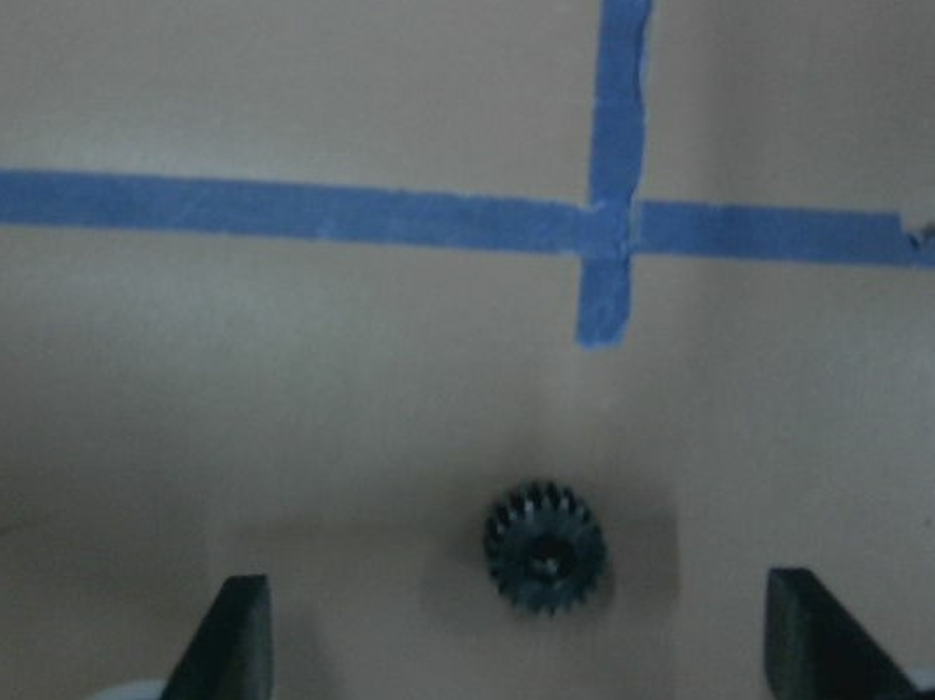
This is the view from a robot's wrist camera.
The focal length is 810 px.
**Not the length, the width: how wide is the black gear? I need it in centimetres.**
Around 2.2 cm.

